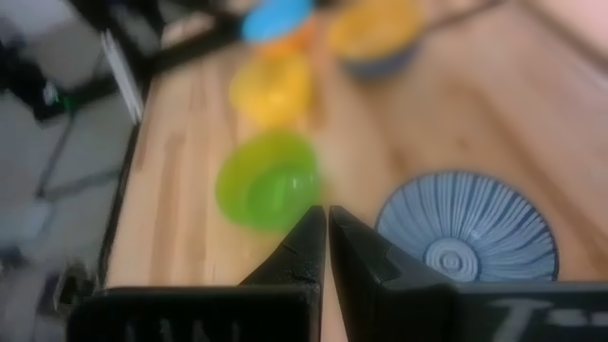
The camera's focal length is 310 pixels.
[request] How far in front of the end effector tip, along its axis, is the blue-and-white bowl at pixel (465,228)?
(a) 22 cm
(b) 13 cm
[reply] b
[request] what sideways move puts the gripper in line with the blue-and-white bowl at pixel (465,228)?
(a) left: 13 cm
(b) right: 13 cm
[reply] b
